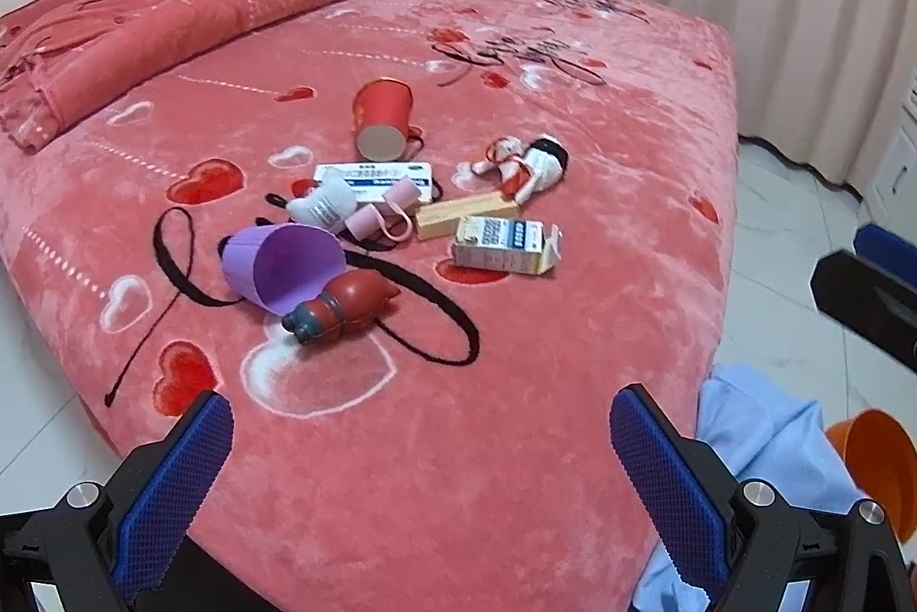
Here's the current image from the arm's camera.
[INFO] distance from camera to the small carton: 0.357 m.
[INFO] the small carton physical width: 0.044 m.
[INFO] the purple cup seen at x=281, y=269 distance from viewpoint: 0.335 m.
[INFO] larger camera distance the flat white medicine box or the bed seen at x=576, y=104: The bed.
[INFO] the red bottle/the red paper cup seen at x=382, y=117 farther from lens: The red paper cup.
